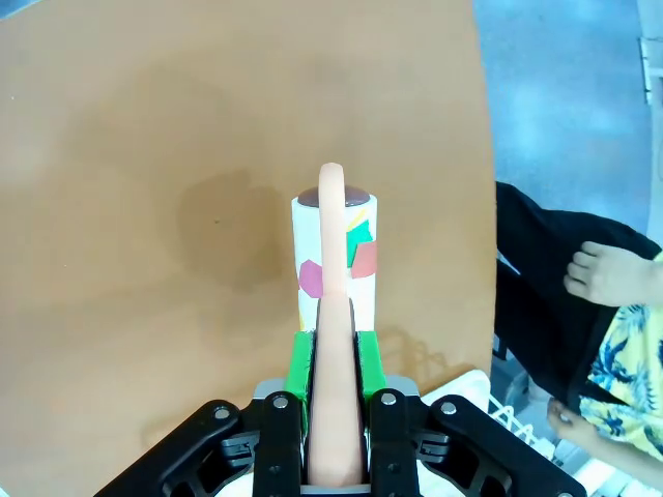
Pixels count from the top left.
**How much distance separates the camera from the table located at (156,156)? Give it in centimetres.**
about 21.5 cm

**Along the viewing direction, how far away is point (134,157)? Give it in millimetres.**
about 209 mm

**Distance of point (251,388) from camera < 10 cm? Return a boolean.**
false

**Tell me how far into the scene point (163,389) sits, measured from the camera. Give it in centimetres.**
about 26.4 cm

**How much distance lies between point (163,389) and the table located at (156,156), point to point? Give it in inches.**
about 7.0 in

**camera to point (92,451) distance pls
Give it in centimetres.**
about 25.3 cm

